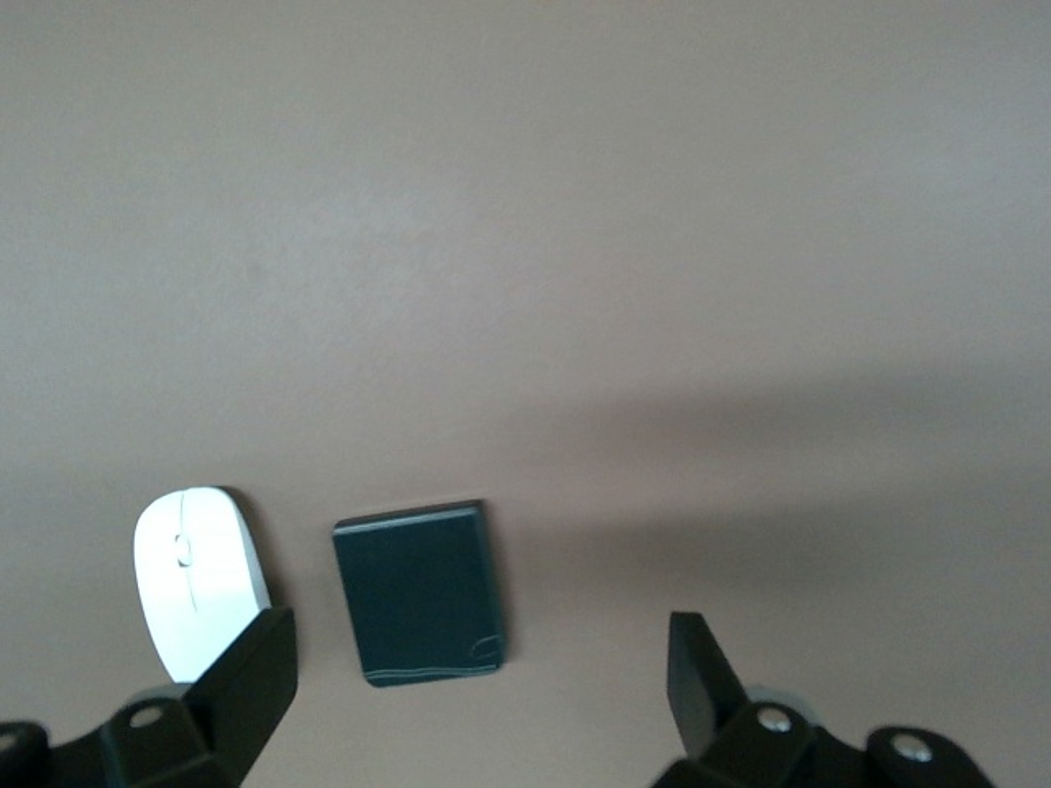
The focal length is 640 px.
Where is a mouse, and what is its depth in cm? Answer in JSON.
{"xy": [199, 573], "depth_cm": 29.9}
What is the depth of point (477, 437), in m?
0.31
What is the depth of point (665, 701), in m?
0.32
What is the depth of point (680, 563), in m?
0.31
